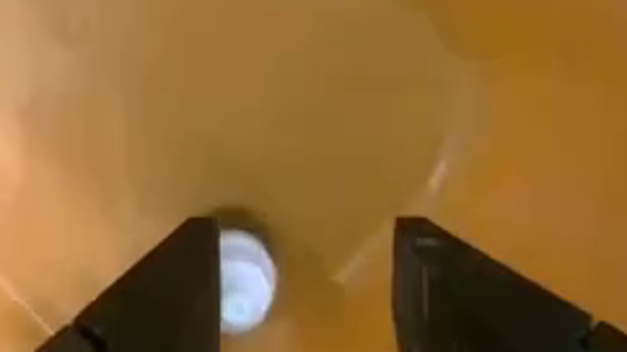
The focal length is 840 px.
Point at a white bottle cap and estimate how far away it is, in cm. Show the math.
Position in the image: (242, 280)
Opposite edges: (247, 230), (250, 329)
Size in the image = √((250 − 247)² + (329 − 230)²) = 99 px
Actual size ≈ 2.3 cm
Depth = focal length × actual size / size in the image = 840 × 2.3 / 99 = 19.5 cm
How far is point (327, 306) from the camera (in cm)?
20.4
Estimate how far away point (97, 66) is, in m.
0.20
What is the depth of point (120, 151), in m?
0.20
